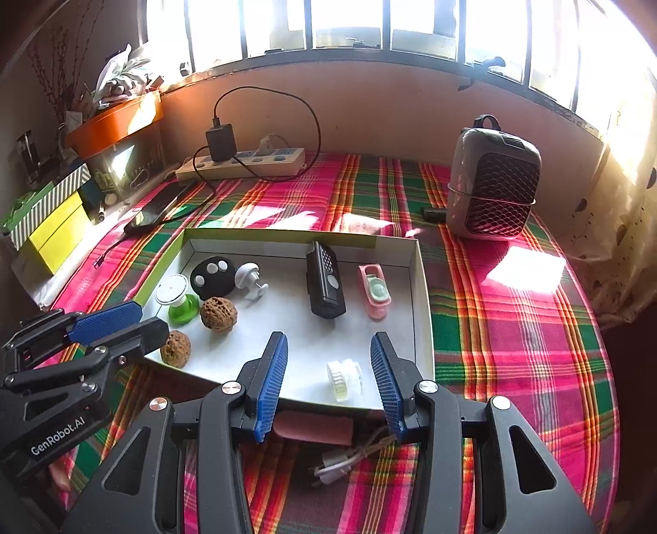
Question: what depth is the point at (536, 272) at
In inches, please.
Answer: Close to 9.1 inches.

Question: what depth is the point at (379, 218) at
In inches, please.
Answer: Close to 11.8 inches.

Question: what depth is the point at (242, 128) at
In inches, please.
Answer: Close to 18.0 inches.

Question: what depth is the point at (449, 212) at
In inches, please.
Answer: Close to 10.3 inches.

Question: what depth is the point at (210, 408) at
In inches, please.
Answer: Close to 2.6 inches.

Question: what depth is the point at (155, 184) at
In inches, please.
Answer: Close to 17.8 inches.

